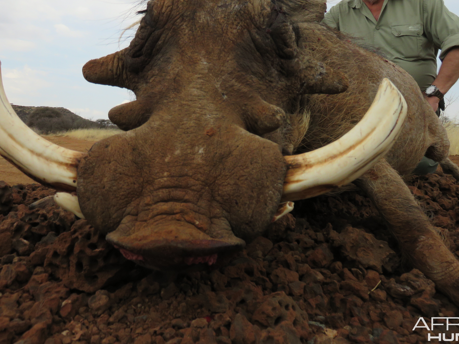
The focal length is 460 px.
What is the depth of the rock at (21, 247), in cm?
67.4
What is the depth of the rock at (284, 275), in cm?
62.0
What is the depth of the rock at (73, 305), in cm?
52.0
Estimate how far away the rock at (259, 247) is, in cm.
70.6
